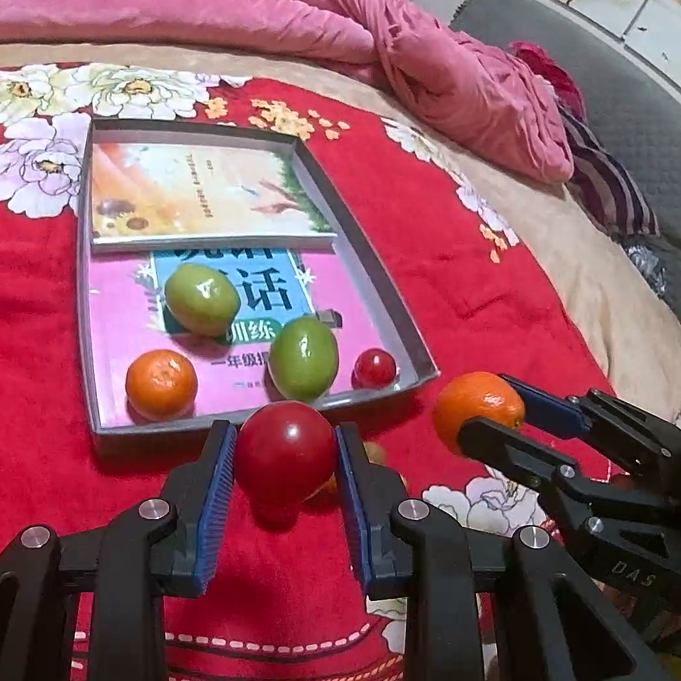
If this image were projected onto a thin translucent screen, which side of the orange near (160, 378) would the red tomato near (283, 446) seem to be on, right or left, to someone standing beside the projector? Right
Would a hand coming straight in from the right edge of the frame pass the orange near (160, 378)'s horizontal position before reaching the red tomato near (283, 446)'s? No
For which would a laser rangefinder at the camera measure a shorter light flight time: the orange near (160, 378) or the red tomato near (283, 446)? The red tomato
